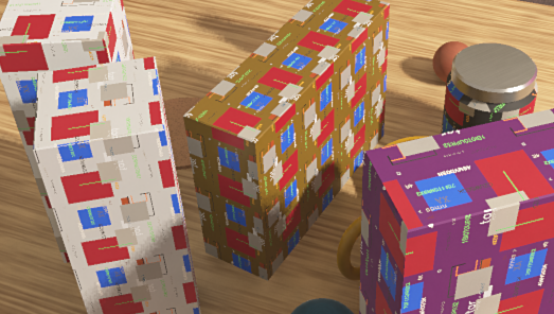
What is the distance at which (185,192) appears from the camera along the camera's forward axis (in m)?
0.723

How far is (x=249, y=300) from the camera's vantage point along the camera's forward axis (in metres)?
0.629

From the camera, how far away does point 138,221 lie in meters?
0.491

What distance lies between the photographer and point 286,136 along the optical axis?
1.916 feet

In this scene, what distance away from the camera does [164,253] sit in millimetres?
514

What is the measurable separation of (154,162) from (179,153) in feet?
0.962

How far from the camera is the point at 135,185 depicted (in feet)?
1.550

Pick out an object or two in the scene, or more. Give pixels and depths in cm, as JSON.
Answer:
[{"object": "box", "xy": [289, 129], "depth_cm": 58.5}]

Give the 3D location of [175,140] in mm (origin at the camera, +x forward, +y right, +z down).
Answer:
(770, -95, -15)

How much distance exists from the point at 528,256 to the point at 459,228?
53 millimetres

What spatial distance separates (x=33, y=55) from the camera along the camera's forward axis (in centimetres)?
53.4

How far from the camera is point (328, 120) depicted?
641mm

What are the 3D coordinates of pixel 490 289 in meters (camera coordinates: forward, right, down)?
(0.405, 0.108, 0.067)

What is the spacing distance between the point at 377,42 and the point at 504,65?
109 millimetres
